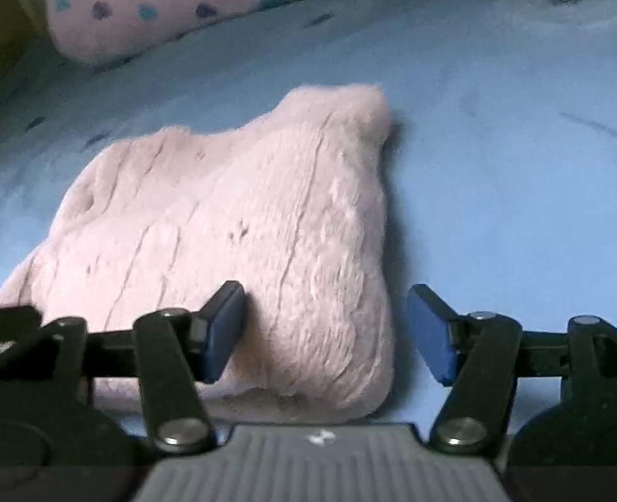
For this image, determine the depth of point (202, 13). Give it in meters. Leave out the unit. 0.797
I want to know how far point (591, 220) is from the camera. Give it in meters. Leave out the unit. 0.198
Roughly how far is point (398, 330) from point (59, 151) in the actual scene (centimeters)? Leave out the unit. 59.1
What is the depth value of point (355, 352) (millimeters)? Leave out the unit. 154
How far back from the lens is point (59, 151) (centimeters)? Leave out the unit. 60.5
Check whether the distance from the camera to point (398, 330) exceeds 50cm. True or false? false
